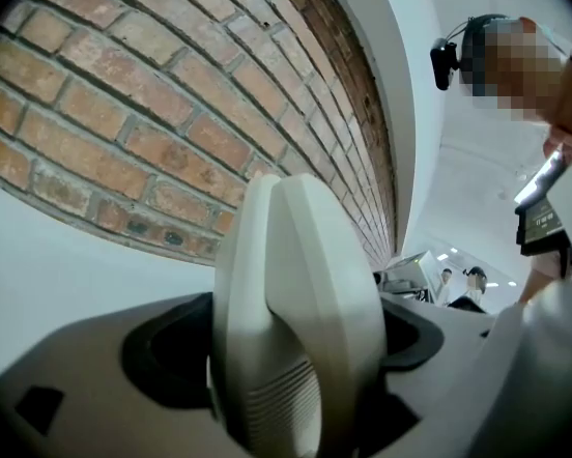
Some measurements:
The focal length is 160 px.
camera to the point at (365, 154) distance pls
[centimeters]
49.1 cm
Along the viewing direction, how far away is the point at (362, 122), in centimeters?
40.3 cm
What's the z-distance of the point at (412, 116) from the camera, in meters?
0.351 m
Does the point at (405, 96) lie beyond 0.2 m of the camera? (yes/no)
yes
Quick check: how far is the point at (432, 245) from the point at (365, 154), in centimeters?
325.0 cm
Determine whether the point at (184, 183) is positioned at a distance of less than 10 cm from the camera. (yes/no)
no
